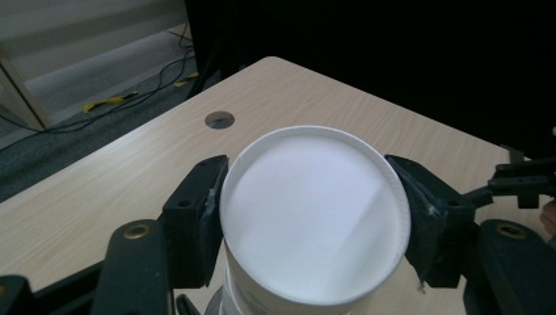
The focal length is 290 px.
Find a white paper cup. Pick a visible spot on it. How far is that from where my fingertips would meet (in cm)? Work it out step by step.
Where the fingertips would meet: pixel (302, 176), depth ≈ 11.4 cm
White paper cup: pixel (315, 208), depth ≈ 8.3 cm
Forward = object depth - fingertip depth = 8.3 - 11.4 = -3.1 cm
Right of the fingertips ≈ 0.1 cm
Down from the fingertips ≈ 0.7 cm
Distance = sqrt(forward^2 + right^2 + down^2) = sqrt((-3.1)^2 + 0.1^2 + 0.7^2) = 3.2 cm
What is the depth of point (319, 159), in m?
0.090
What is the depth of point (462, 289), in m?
0.304
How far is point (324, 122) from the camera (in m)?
0.491
